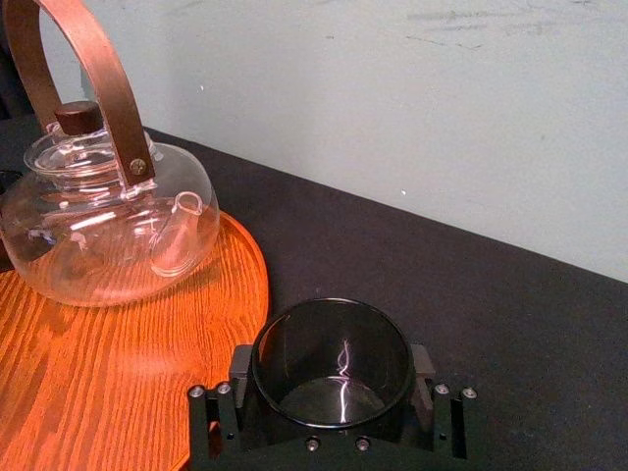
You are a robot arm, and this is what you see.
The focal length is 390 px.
i need the depth for the surface at (332, 268)
A: 0.15 m B: 1.29 m C: 0.63 m D: 0.31 m
Answer: D
What's the depth to the surface at (192, 377)?
A: 0.11 m B: 0.97 m C: 0.22 m D: 0.46 m
Answer: C
Compute the depth of the surface at (279, 176) in camera coordinates.
A: 0.46 m B: 0.66 m
Answer: A
ok so the surface at (166, 70) and the surface at (497, 132), which one is further away from the camera in this shot
A: the surface at (497, 132) B: the surface at (166, 70)
Answer: B
